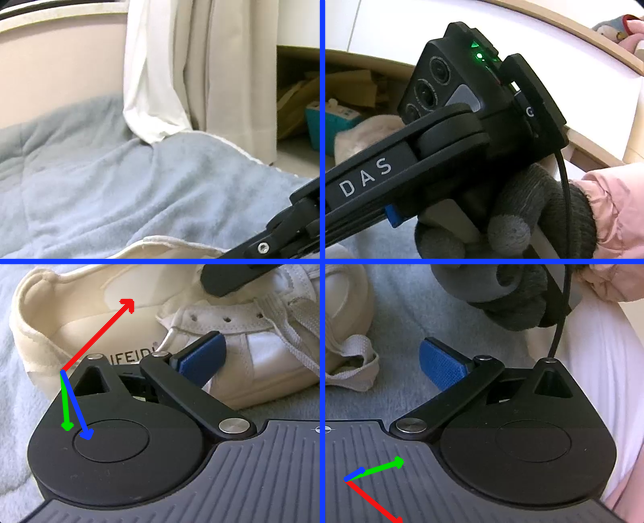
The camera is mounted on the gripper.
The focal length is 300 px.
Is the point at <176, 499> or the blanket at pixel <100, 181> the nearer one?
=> the point at <176, 499>
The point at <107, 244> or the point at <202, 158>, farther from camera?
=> the point at <202, 158>
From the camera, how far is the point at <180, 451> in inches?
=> 1.9 inches
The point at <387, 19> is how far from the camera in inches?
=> 15.4 inches
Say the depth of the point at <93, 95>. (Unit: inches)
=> 17.6 inches
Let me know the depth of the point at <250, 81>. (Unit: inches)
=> 19.5 inches
